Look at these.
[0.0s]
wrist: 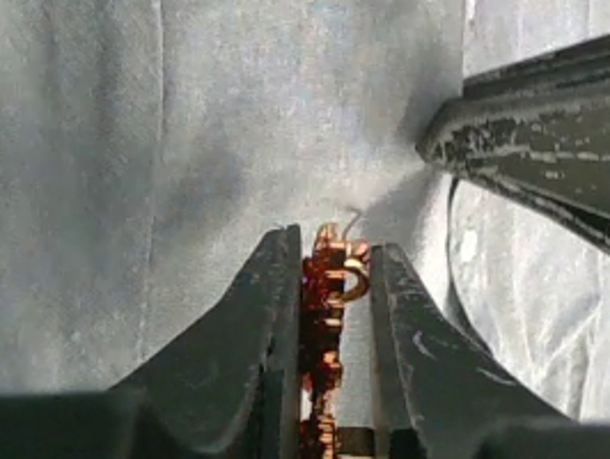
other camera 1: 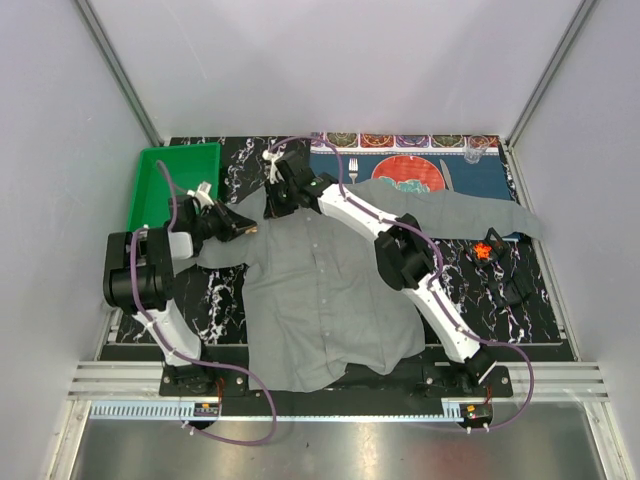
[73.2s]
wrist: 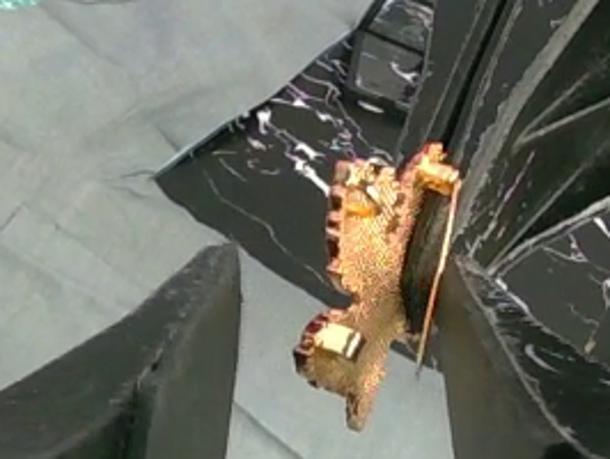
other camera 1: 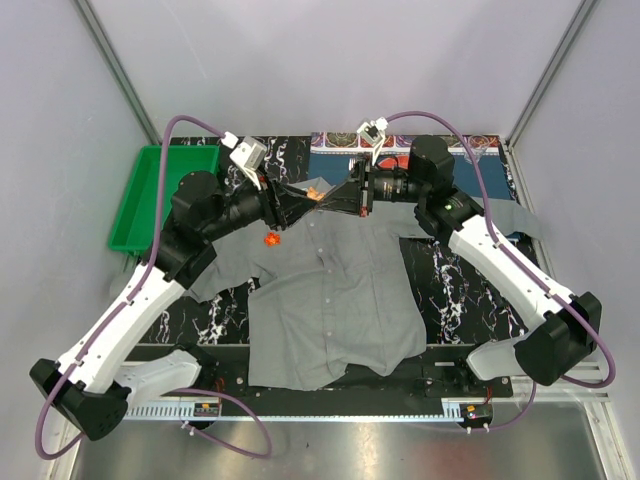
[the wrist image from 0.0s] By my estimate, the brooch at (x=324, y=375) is 13 centimeters from the camera.
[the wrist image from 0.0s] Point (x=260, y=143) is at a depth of 22 centimeters.
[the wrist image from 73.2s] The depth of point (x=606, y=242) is 71 centimeters.
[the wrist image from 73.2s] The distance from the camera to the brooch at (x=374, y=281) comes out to 15 centimeters.
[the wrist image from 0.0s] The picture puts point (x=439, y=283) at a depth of 31 centimeters.
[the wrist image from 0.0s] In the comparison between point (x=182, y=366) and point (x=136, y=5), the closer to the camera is point (x=182, y=366).
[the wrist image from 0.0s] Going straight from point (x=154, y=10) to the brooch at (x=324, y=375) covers 9 centimeters.
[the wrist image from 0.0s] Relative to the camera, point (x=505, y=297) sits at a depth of 36 centimeters.
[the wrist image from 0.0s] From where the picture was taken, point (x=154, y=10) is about 19 centimeters away.
